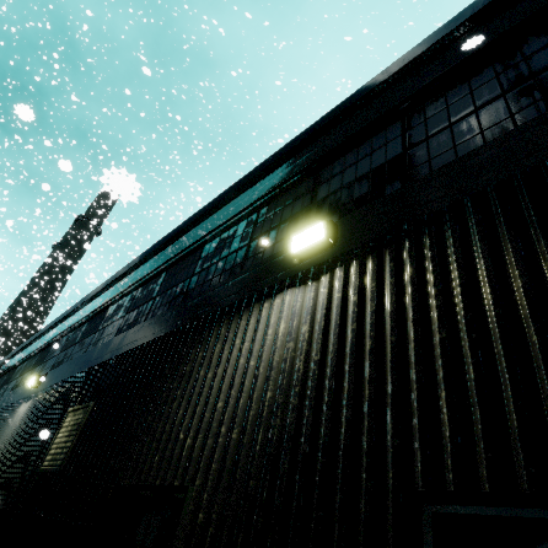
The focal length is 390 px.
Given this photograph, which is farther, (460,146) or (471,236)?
(460,146)

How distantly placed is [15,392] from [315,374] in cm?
1150

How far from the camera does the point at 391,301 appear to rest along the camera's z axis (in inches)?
113

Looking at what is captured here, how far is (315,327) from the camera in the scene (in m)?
3.33

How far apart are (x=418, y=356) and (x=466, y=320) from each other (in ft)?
1.17

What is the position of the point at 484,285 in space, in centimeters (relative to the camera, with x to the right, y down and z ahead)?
(127, 7, 242)

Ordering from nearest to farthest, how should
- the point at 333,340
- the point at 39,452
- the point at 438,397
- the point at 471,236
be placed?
the point at 438,397, the point at 471,236, the point at 333,340, the point at 39,452

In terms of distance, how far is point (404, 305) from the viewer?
2776 mm

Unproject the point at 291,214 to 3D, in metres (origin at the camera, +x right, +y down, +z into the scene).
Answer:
(0.24, -0.79, 5.18)

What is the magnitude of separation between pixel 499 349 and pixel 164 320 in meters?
4.76

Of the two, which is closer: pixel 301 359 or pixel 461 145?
pixel 301 359

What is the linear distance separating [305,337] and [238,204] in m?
3.62

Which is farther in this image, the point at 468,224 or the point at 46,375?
the point at 46,375

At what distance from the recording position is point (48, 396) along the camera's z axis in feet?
27.1

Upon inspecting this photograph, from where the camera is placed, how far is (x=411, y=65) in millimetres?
4643

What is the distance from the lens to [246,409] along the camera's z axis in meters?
3.36

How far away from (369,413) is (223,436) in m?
1.46

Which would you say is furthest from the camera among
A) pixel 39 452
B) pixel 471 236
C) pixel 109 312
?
pixel 109 312

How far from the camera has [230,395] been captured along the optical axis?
3.65 metres

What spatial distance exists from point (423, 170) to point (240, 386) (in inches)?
104

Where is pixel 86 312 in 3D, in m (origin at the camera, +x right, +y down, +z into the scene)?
(-4.95, 1.02, 10.27)

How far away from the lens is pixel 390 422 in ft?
7.75

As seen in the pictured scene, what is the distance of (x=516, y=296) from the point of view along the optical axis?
224 centimetres
